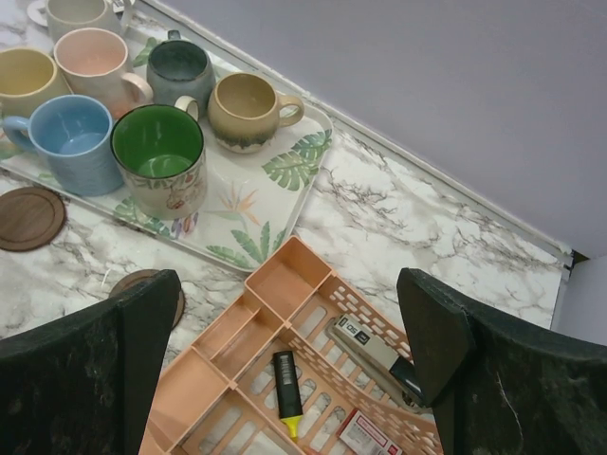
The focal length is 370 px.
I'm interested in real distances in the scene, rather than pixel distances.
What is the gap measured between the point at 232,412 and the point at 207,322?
10.9cm

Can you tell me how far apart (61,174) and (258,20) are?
0.381m

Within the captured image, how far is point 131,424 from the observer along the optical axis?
106 mm

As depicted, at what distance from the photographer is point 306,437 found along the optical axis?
0.429 metres

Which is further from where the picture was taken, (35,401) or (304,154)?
(304,154)

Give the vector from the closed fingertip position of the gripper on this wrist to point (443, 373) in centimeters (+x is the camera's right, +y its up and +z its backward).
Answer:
(4.5, -2.2, 4.5)

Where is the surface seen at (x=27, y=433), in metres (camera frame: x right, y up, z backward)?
(-0.050, -0.037, -0.067)

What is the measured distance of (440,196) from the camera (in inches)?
24.28

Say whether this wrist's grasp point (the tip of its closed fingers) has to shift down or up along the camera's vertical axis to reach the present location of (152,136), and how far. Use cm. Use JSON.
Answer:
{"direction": "up", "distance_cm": 13.5}

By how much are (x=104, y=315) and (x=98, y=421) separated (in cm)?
2.5

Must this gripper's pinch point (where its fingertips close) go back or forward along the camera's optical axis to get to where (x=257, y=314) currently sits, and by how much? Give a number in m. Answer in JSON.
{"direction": "forward", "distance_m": 0.295}

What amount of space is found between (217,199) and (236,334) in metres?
0.200

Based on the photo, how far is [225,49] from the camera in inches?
26.18

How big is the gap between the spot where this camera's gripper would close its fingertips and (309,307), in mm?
348

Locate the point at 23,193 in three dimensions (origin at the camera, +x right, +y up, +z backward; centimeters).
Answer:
(-36.4, 4.6, -47.6)

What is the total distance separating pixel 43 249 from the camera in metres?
0.460

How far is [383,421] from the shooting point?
1.308 ft

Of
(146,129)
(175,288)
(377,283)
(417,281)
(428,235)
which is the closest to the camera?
(417,281)

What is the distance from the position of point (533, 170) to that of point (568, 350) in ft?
1.905

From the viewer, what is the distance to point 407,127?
61.4 centimetres

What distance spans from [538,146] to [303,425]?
487mm

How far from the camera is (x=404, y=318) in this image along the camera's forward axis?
0.463 ft

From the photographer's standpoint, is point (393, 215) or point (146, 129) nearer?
point (146, 129)

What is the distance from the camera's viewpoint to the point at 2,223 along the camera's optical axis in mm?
457

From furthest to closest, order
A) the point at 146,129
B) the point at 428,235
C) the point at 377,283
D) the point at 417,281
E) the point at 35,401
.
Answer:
the point at 428,235 > the point at 377,283 > the point at 146,129 > the point at 417,281 > the point at 35,401

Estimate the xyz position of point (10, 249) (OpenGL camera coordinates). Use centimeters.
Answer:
(-35.6, -2.5, -44.6)

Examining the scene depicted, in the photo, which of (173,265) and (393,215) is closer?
(173,265)
